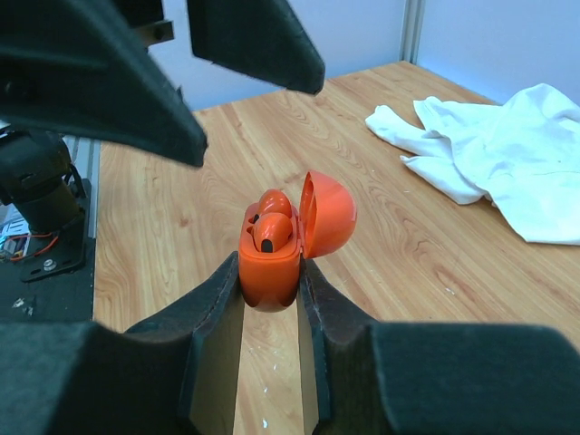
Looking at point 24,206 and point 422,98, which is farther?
point 422,98

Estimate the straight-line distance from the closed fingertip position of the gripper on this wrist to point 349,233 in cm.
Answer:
4.8

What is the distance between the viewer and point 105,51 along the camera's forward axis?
3.69 inches

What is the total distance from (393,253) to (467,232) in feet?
0.31

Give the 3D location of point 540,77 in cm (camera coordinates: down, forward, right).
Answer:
(-23.2, 58.7, 42.6)

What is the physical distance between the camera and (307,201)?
12.5 centimetres

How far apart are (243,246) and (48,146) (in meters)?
0.40

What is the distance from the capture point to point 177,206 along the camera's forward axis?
0.50 m

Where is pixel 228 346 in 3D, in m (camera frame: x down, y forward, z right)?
(0.037, 0.098, -0.016)

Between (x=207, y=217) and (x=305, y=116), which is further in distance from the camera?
(x=305, y=116)

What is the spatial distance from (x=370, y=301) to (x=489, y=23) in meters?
0.60

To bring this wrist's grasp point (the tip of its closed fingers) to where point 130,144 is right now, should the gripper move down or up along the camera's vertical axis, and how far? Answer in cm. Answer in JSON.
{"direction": "up", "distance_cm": 4.2}

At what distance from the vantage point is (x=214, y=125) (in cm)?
67.5

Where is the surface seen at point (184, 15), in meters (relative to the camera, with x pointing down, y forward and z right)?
(-0.370, 0.648, -0.191)

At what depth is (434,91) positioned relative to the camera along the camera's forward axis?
70.9cm

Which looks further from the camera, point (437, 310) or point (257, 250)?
point (437, 310)

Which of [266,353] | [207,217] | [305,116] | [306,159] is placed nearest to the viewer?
[266,353]

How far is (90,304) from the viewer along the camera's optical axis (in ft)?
1.25

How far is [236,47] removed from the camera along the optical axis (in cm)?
16.0

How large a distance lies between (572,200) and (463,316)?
0.700 ft

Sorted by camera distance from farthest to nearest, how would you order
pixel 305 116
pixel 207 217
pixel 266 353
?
pixel 305 116 → pixel 207 217 → pixel 266 353

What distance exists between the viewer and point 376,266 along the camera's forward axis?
387 mm

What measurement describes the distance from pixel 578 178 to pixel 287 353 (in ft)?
1.32

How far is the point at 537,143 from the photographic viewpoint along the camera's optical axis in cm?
44.7

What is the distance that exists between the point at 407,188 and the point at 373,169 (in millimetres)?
62

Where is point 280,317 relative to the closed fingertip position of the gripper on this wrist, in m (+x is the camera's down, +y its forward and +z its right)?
(0.082, 0.201, 0.000)

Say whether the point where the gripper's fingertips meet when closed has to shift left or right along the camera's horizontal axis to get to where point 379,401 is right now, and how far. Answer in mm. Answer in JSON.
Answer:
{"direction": "right", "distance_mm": 16}
